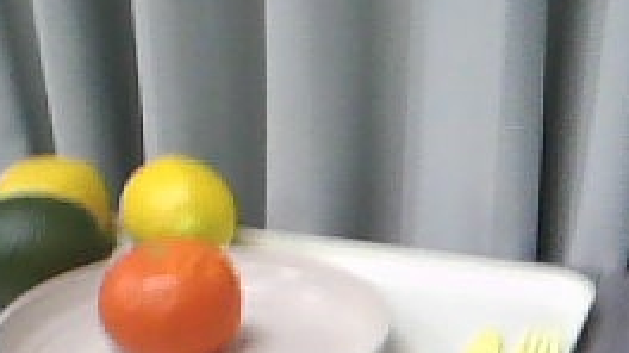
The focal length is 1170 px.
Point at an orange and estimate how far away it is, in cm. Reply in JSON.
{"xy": [170, 296], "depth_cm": 57.3}
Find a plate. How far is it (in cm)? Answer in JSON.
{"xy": [313, 332], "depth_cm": 65.1}
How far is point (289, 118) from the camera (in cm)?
76.6
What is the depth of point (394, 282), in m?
0.720
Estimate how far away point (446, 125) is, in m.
0.752
